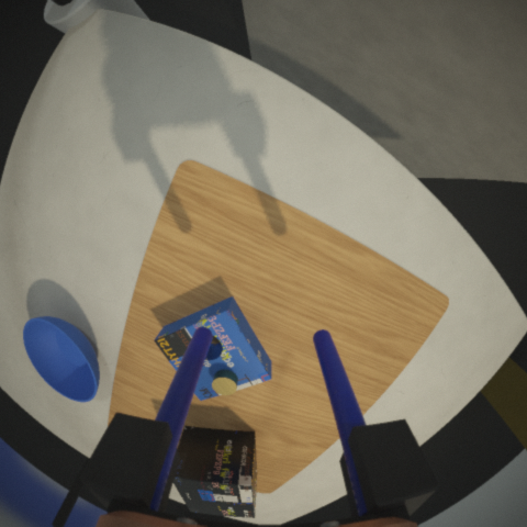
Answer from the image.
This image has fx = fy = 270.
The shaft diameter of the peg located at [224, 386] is 1 inch.
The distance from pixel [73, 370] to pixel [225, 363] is 9 inches.
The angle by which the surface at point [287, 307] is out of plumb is 90°.
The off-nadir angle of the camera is 17°.
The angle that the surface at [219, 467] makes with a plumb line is 0°.
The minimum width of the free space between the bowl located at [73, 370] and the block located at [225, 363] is 3 inches.
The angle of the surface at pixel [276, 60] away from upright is 0°.
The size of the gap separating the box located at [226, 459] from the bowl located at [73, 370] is 4 inches.
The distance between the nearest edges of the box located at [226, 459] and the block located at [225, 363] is 3 inches.
